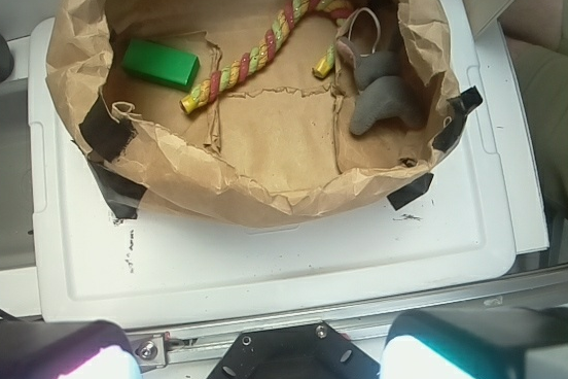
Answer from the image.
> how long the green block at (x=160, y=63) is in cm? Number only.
6.4
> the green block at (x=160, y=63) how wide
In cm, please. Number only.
3.3
